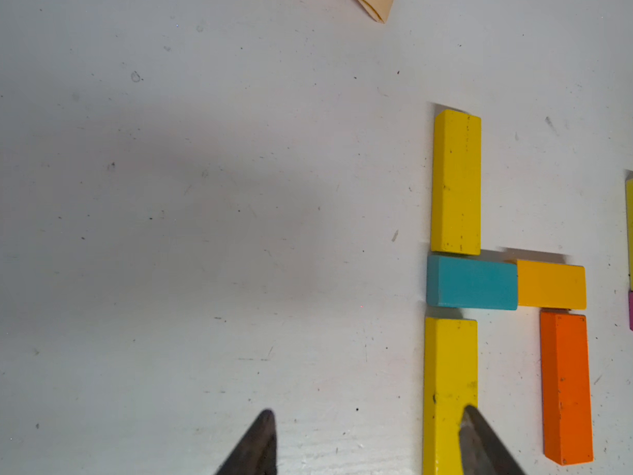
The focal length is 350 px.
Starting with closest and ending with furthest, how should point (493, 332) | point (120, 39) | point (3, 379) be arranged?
point (3, 379) → point (120, 39) → point (493, 332)

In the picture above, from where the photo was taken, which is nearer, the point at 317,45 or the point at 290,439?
the point at 290,439

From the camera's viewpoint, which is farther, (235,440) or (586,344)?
(586,344)

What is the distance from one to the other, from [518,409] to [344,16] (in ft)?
0.904

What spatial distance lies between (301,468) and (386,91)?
0.722 ft

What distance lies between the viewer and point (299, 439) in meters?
0.195

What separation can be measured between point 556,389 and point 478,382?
0.054 metres

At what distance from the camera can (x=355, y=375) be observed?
205mm

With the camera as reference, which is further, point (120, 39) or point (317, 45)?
point (317, 45)

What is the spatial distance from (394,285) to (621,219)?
217 millimetres

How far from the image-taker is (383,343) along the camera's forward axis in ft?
0.688

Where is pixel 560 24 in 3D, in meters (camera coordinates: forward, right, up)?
(0.273, 0.215, 0.176)

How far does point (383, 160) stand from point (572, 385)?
19.1 cm

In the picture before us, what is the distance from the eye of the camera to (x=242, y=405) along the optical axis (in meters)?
0.192

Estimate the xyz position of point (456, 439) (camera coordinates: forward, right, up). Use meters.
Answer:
(0.195, 0.081, -0.109)

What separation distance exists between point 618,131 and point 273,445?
35.8 cm

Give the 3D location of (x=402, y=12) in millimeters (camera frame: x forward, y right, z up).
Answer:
(241, 62, 153)

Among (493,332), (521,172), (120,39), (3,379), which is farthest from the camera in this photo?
(521,172)

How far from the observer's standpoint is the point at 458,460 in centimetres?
19.3

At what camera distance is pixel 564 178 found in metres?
0.253

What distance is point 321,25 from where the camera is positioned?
228 millimetres

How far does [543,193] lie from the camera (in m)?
0.247

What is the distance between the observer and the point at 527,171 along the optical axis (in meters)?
0.247
